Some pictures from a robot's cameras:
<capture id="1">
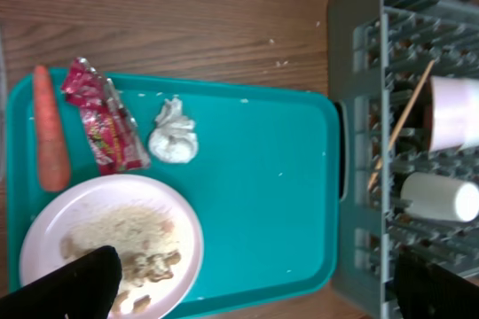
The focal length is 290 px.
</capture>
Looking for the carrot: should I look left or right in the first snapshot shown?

left

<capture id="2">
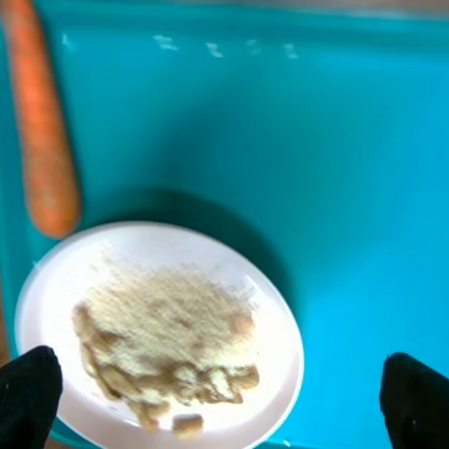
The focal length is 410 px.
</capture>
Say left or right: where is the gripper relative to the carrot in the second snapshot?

right

